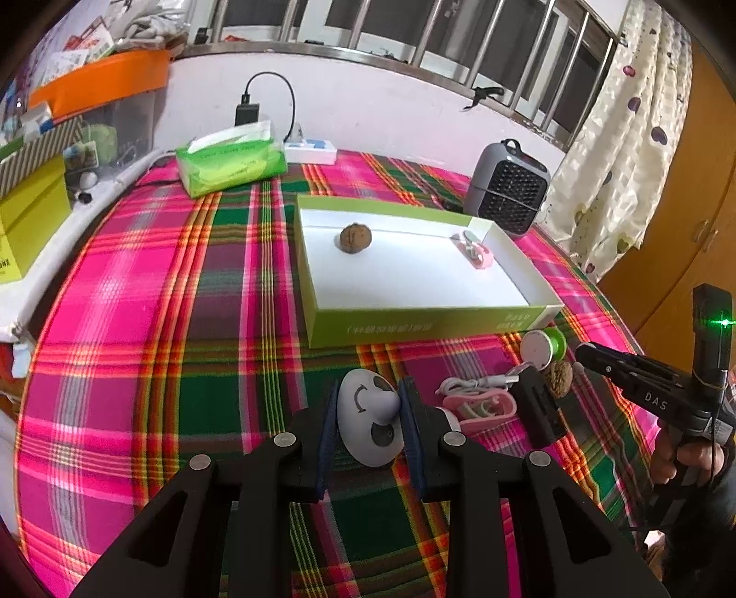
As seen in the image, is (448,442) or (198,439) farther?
(198,439)

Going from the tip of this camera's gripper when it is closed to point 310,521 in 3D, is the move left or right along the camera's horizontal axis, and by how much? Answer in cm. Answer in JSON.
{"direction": "left", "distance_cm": 2.7}

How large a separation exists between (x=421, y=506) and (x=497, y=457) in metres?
0.084

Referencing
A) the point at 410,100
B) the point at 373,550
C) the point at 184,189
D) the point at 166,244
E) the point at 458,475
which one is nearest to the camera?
the point at 458,475

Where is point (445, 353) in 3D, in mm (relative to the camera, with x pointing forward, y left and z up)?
(202, -57, -30)

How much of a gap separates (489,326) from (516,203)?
23.7cm

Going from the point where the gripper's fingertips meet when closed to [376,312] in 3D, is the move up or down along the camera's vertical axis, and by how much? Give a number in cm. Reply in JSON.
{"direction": "up", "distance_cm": 3.5}

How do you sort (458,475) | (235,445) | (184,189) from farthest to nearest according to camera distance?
(184,189), (235,445), (458,475)

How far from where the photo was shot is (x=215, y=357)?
154mm

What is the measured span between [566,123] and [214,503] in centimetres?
112.0

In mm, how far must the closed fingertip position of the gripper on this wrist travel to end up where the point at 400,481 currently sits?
59

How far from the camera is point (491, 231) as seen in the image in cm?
32.3

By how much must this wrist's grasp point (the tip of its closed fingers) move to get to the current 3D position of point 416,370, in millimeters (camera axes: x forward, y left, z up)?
(55, -32, -4)

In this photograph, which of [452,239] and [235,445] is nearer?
[235,445]

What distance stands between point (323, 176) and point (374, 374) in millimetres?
344

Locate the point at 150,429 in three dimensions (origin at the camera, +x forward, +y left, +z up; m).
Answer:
(0.111, 0.119, -0.064)

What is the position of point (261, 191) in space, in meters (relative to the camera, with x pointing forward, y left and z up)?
(0.306, 0.130, 0.148)

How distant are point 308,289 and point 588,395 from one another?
27.4 cm

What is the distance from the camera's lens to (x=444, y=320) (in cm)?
18.8

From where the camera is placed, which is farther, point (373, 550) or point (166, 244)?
point (166, 244)

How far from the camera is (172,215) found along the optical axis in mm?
235

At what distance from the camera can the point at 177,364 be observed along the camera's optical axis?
5.62 inches

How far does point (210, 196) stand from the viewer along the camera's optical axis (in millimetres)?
275

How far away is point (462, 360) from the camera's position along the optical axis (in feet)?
0.662

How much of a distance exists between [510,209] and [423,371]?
29.6 cm

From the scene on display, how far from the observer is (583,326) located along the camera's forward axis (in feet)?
0.949

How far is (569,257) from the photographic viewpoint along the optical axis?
0.451 meters
